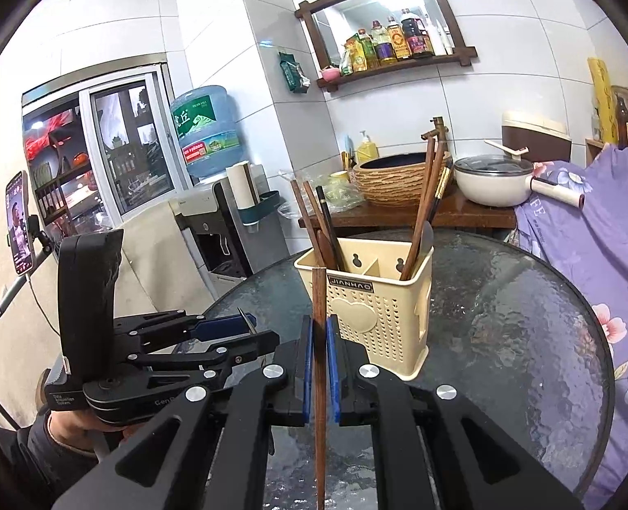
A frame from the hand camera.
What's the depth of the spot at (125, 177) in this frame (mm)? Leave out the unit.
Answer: 892
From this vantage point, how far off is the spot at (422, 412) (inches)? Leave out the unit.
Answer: 2.4
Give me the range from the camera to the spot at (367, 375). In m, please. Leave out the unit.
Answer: 0.076
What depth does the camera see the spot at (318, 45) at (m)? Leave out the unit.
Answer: 0.942
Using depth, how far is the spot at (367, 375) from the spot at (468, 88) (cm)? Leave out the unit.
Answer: 118.6
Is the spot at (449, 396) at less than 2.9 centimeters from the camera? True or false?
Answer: false
